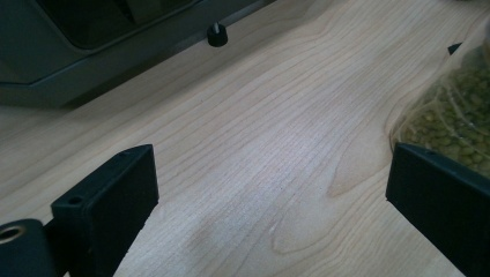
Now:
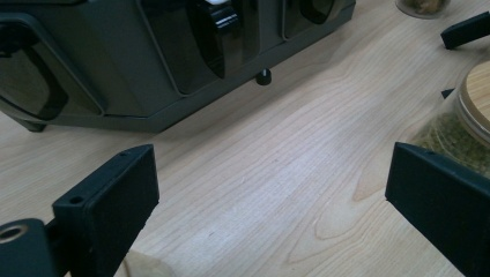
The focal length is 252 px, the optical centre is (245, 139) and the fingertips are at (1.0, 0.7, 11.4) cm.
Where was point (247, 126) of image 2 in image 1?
[191, 99]
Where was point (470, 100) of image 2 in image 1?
out of view
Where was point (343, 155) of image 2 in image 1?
[317, 134]
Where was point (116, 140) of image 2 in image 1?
[9, 120]
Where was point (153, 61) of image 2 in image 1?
out of view
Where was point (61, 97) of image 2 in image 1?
out of view
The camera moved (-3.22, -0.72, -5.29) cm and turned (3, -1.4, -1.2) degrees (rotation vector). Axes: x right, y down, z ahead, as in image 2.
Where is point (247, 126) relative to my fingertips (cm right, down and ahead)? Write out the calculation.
In image 1: (191, 99)
Lens distortion: small
Corrected for the turn = (191, 99) rotated by (-3, 1.4, 1.2) degrees = (198, 112)
Parallax in x = 198 - 247 = -49 px
Pixels from centre = 198 - 245 = -47 px
Depth = (focal length * move right - pixels from centre * move ahead) / parallax = (252 * (-3.22) - (-47) * (-5.29)) / (-49) = (-811.44 - 248.63) / (-49) = -1060.07 / (-49) = 21.6 cm
Right of the camera = (x - centre x) * depth / focal length = (247 - 245) * 21.6 / 252 = 0.2 cm
Down from the camera = (y - centre y) * depth / focal length = (126 - 139) * 21.6 / 252 = -1.1 cm
Offset = (right, down, depth) - fingertips = (0.2, -1.1, 21.6) - (1.0, 0.7, 11.4) = (-0.8, -1.8, 10.2) cm
Between the fingers? no
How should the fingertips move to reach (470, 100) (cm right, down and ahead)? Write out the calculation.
In image 1: out of view, so can't triangulate
Depth by eye: about 12.6 cm
Right of the camera: about 11.4 cm
Down from the camera: about -1.9 cm
Offset = (right, down, depth) - fingertips = (11.4, -1.9, 12.6) - (1.0, 0.7, 11.4) = (10.4, -2.6, 1.2) cm
Between the fingers? no
